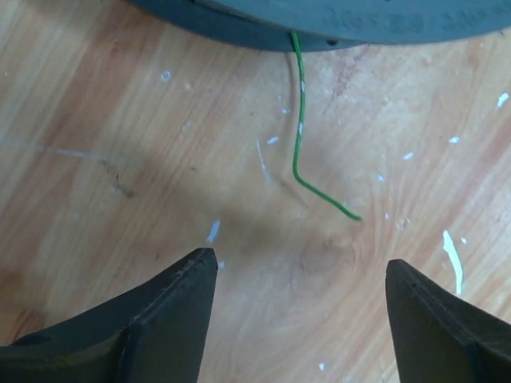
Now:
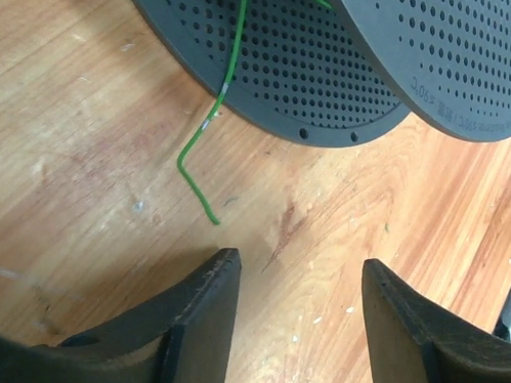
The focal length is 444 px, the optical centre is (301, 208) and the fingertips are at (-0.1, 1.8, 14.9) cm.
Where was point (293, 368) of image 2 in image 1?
[383, 207]
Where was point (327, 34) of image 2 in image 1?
out of view
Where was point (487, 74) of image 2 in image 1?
out of view
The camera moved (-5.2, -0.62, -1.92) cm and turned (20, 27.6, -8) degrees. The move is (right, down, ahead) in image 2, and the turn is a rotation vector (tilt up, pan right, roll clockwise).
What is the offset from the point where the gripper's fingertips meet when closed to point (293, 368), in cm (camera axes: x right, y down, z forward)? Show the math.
Match in image 1: (383, 207)
Lens distortion: small
With the camera's turn undone = (383, 207) rotated by (-20, -27.6, 8) degrees = (148, 370)
Disparity in x = 148 - 293 = -145 px
Pixels from centre = 148 - 301 = -153 px
Depth = (focal length · move right - pixels from centre · move ahead) / disparity = (444 · (-5.2) - (-153) · (-1.92)) / (-145) = (-2308.8 - 293.76) / (-145) = -2602.56 / (-145) = 17.9 cm
Right of the camera = (x - centre x) · depth / focal length = (293 - 301) · 17.9 / 444 = -0.3 cm
Down from the camera = (y - centre y) · depth / focal length = (368 - 208) · 17.9 / 444 = 6.5 cm
From the fingertips = (right, down, depth) - fingertips = (-0.3, 6.5, 17.9) - (-0.1, 1.8, 14.9) = (-0.2, 4.7, 3.0) cm
Would the fingertips close on that exact spot? no
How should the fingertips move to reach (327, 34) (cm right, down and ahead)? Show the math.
Match in image 1: out of view, so can't triangulate
Depth by eye ≈ 17.4 cm
Right of the camera = (x - centre x) · depth / focal length = (327 - 301) · 17.4 / 444 = 1.0 cm
Down from the camera = (y - centre y) · depth / focal length = (34 - 208) · 17.4 / 444 = -6.8 cm
From the fingertips = (right, down, depth) - fingertips = (1.0, -6.8, 17.4) - (-0.1, 1.8, 14.9) = (1.1, -8.6, 2.5) cm
Would the fingertips close on that exact spot? no
